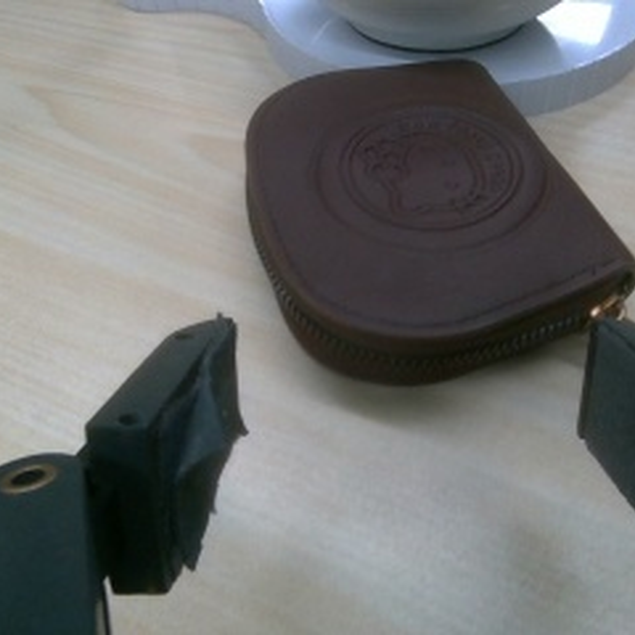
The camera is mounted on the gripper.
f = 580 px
Operator: Once the photo is flipped left to right, which side of the frame holds the brown wallet, right or left?
Robot: left
Operator: If the brown wallet were pushed a little toward the right edge of the frame, would it get farther from the centre?
Robot: yes
Operator: If the image is split into two equal columns numbered 0 and 1 from the right, which holds the white bowl at [432, 27], column 0 or column 1?
Robot: column 0
Operator: If the camera had to dodge the white bowl at [432, 27], which way should it dodge, left or right?
Robot: left
